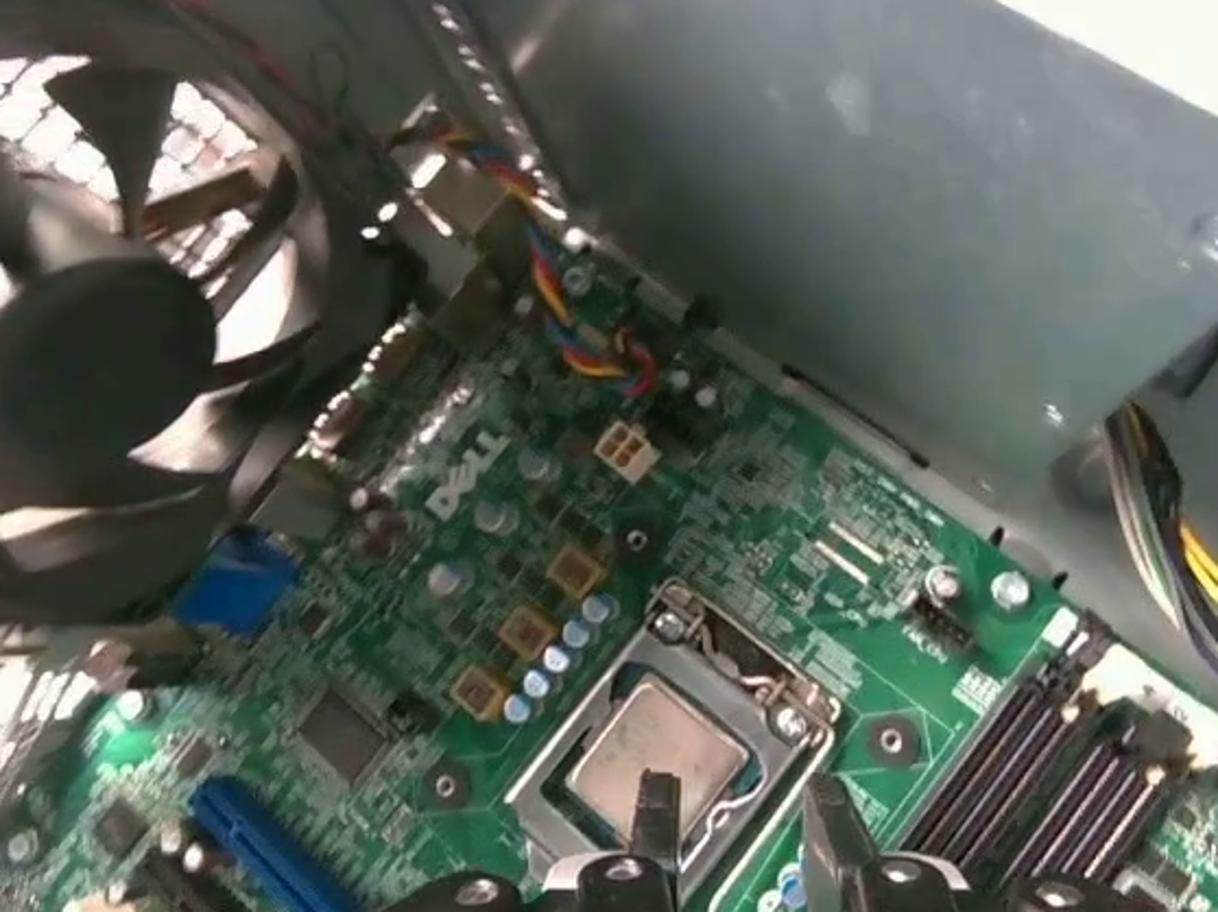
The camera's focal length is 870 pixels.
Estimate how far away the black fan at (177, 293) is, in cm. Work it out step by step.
True size ≈ 6.5 cm
Endpoints: (12, 293), (391, 293)
Size in the image = 391 - 12 = 379 px
Depth = focal length * true size / size in the image = 870 * 6.5 / 379 = 14.9 cm
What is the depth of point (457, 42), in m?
0.17
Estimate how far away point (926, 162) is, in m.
0.10
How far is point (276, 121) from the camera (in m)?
0.13
